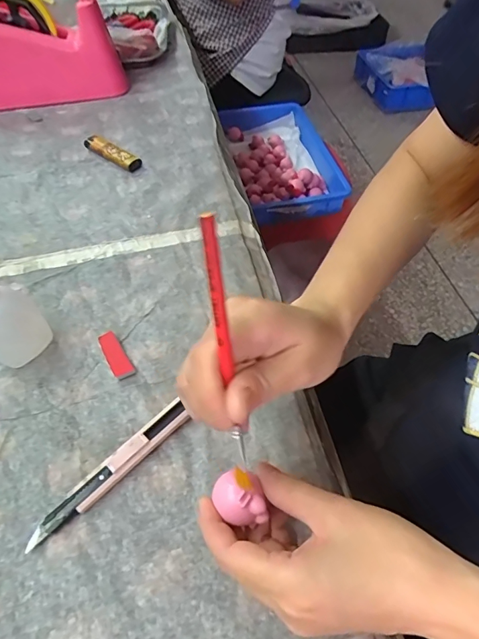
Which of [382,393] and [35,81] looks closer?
[382,393]

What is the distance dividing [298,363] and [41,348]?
0.224m

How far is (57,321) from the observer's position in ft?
1.177

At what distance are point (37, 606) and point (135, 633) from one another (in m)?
0.058

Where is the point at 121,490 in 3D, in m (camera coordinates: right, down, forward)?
(-0.075, 0.110, 0.274)

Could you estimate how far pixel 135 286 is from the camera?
14.86 inches

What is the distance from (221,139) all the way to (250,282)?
0.238 meters

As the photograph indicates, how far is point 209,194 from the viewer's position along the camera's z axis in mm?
455

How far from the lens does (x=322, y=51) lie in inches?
88.85

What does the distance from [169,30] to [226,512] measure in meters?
0.673

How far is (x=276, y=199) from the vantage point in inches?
33.71

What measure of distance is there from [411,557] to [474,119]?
27.9 centimetres

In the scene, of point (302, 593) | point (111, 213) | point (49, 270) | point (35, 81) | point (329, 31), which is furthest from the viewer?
point (329, 31)

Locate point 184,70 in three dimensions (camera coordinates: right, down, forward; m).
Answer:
(-0.078, -0.359, 0.627)

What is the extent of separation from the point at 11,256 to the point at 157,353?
18.6 centimetres

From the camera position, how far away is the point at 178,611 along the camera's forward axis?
0.231 m

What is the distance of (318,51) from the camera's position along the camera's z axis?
7.417ft

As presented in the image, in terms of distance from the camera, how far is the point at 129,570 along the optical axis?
0.805ft

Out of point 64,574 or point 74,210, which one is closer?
point 64,574

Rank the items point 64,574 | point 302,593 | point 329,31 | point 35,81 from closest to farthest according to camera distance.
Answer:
point 302,593
point 64,574
point 35,81
point 329,31

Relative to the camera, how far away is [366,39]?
2274 mm

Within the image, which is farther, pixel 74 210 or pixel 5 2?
pixel 5 2

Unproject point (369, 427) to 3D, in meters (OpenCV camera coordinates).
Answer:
(0.122, 0.102, 0.395)
